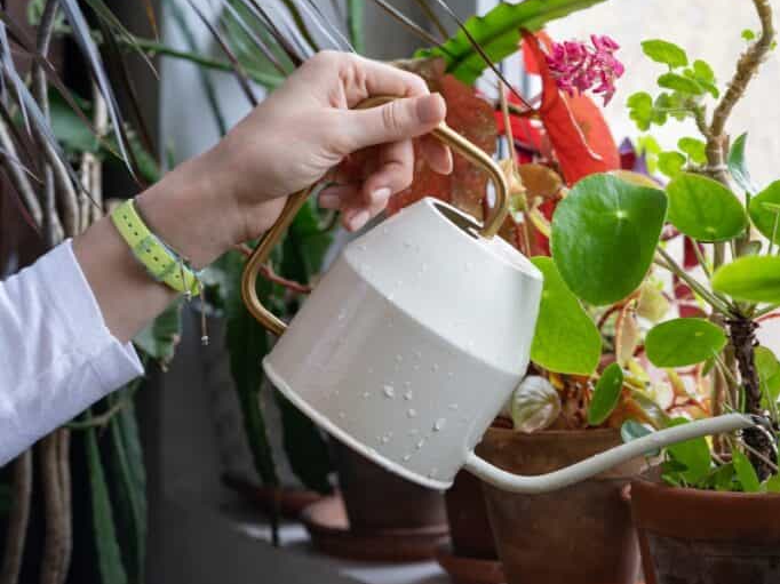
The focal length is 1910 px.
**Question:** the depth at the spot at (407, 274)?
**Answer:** It's 950mm away.

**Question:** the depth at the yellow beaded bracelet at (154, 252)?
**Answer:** It's 1116mm away.

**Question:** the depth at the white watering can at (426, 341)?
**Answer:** It's 939mm away.

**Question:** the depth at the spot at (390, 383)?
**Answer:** It's 942mm away.

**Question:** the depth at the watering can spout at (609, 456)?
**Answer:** It's 1019mm away.

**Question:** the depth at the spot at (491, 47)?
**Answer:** It's 1326mm away.

